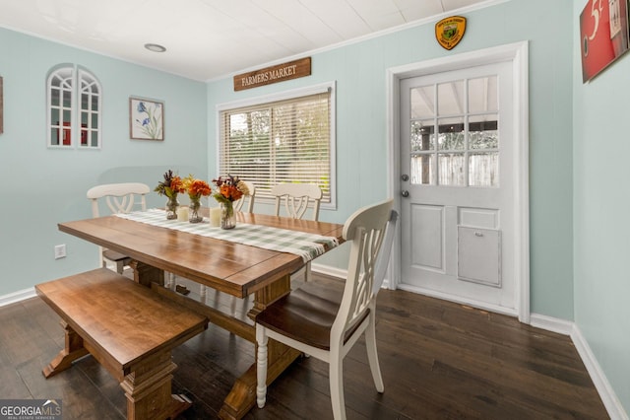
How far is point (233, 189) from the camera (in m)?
1.811
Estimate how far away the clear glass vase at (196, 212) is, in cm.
208.4
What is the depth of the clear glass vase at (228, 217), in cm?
189.2
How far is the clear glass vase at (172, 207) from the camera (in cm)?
221.5
